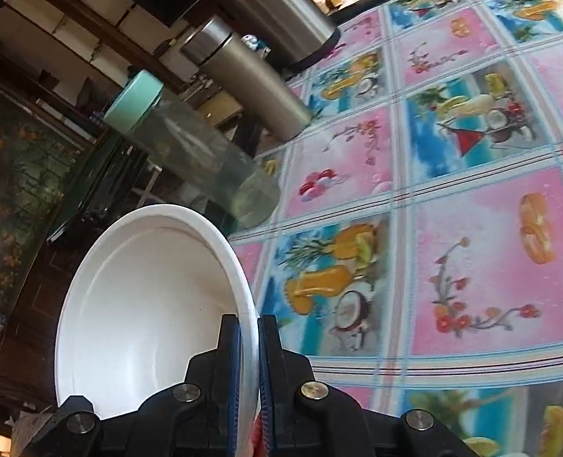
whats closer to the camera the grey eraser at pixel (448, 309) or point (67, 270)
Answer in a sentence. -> This image doesn't seem to have a grey eraser in it.
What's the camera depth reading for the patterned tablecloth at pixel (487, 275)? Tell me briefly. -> Approximately 0.20m.
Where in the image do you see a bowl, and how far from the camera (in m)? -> (150, 308), 0.19m
